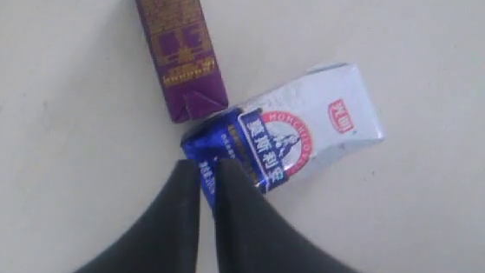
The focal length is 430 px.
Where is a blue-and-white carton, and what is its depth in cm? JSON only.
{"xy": [285, 136], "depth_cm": 22.0}
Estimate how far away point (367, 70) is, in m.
0.267
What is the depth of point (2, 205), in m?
0.275
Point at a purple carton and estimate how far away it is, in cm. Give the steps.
Position in the image: (176, 36)
Endpoints: (147, 41), (205, 25)
Span in pixels = sqrt((205 - 147)**2 + (41 - 25)**2) = 60 px
True span ~ 3.0 cm
Depth = focal length * true span / span in pixels = 430 * 3.0 / 60 = 21.5 cm
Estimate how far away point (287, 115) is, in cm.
22.0
